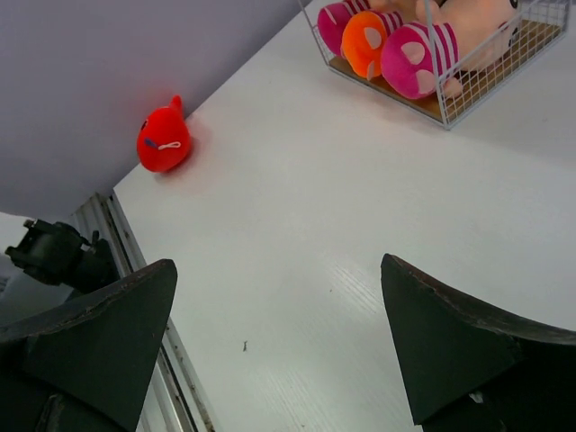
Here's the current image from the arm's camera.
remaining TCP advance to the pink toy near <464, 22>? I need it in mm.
About 348 millimetres along the axis.
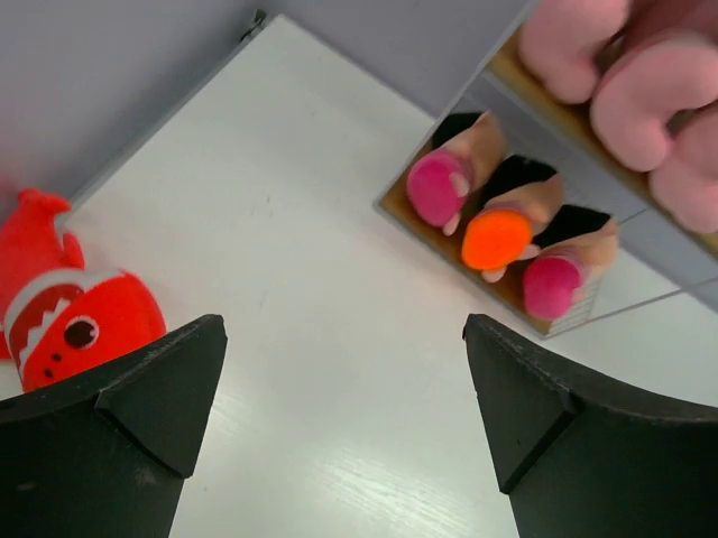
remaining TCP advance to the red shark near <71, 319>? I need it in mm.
About 97 millimetres along the axis.
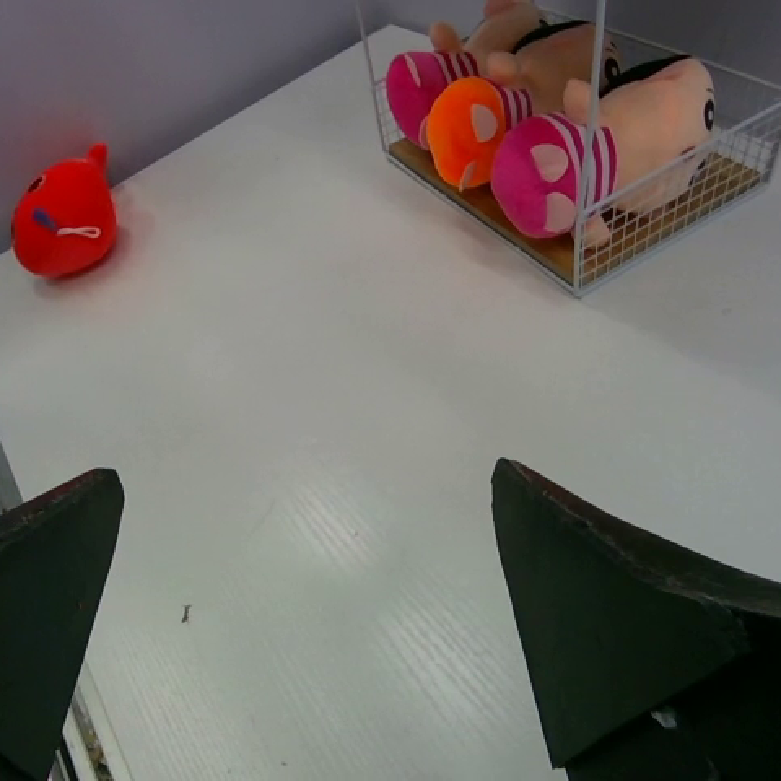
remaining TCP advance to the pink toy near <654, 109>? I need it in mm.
About 362 millimetres along the axis.
